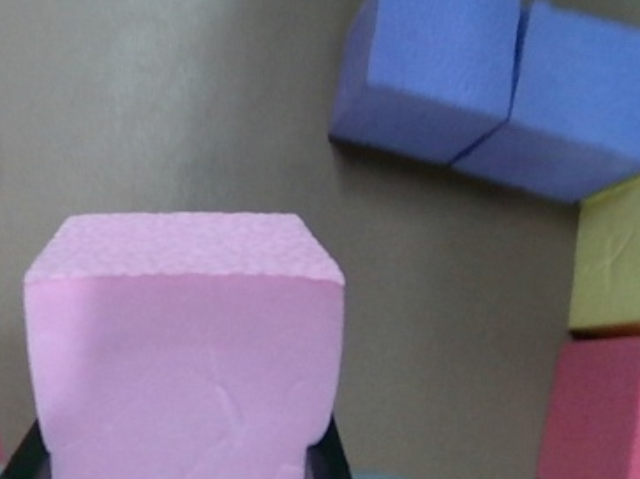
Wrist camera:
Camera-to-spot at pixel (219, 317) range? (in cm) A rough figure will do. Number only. 12
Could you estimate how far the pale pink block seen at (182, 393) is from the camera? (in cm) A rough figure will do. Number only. 13
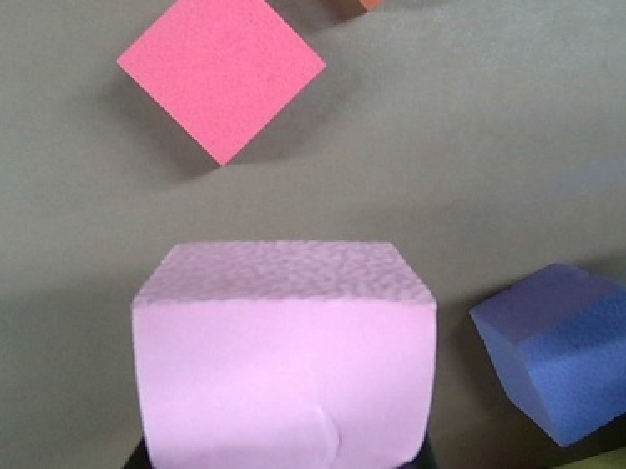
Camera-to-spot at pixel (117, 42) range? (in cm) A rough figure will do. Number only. 31
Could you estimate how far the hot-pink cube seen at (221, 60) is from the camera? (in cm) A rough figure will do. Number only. 26
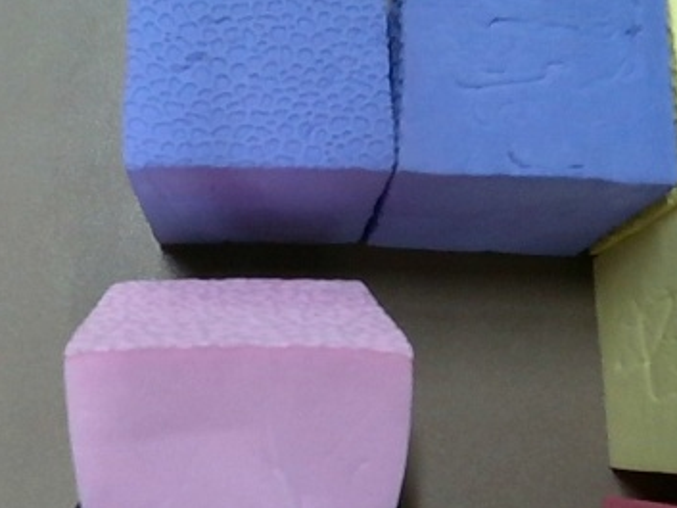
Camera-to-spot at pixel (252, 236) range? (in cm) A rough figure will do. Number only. 21
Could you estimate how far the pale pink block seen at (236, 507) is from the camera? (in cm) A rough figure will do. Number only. 13
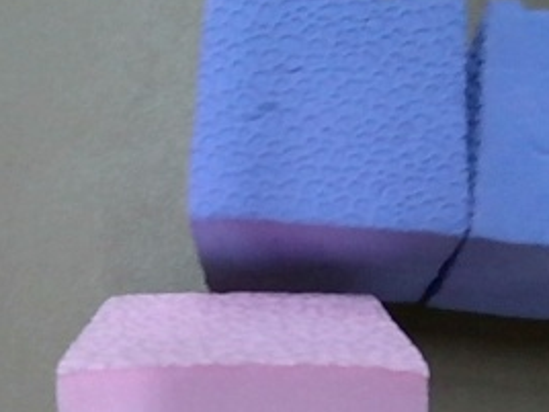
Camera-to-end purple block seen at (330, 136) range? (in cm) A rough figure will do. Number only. 17
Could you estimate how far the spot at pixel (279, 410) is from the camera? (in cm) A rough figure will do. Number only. 12
